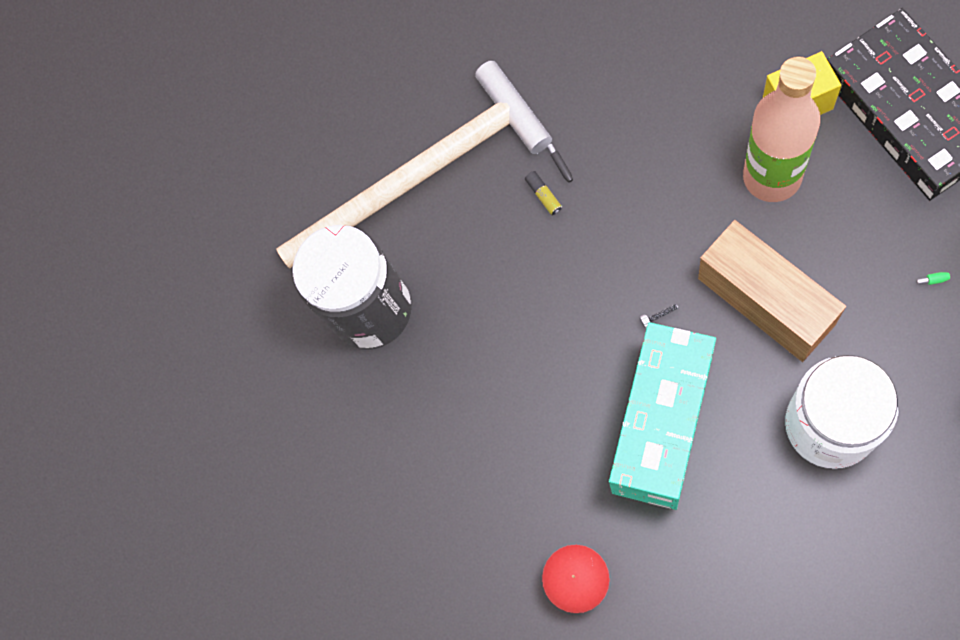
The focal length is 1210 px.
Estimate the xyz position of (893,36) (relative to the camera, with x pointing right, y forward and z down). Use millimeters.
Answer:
(420, 1233, -288)

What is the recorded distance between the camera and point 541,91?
1.314 m

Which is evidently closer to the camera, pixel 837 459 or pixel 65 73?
pixel 837 459

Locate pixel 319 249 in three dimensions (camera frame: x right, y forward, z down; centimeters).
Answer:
(-15.0, 113.7, -6.6)

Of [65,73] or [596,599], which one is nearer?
[596,599]

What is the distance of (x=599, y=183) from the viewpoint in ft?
4.190

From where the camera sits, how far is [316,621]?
3.930ft

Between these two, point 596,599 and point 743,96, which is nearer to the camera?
point 596,599

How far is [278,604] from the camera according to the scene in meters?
1.207

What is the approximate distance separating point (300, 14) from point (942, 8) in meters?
0.699

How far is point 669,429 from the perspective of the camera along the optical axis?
111.0 centimetres

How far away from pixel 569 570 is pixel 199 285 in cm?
50.7

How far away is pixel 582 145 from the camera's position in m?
1.291

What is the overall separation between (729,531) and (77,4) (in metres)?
0.951

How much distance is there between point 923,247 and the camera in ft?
3.977

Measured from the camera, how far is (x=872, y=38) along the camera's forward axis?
4.052 feet

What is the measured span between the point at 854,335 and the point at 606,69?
1.265 ft

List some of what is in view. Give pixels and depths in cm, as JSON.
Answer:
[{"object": "bottle", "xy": [783, 134], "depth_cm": 110.0}, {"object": "plug", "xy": [934, 278], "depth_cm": 119.2}]
